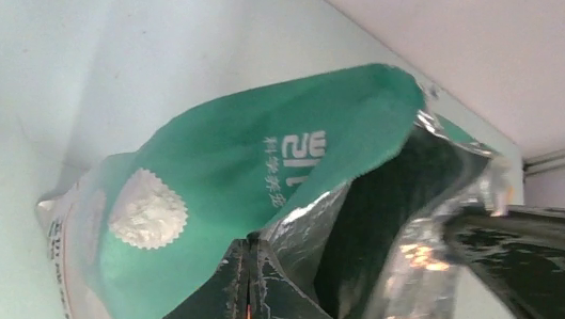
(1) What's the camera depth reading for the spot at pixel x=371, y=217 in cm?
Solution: 15.1 cm
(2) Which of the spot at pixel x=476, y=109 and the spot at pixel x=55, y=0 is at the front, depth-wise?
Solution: the spot at pixel x=55, y=0
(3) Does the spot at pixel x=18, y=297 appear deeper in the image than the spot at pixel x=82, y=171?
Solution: no
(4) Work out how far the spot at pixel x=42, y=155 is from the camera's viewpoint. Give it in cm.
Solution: 40.9 cm
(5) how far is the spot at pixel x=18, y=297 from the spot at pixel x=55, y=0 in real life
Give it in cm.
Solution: 29.2 cm
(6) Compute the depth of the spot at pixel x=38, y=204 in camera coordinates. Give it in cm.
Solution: 39.4 cm
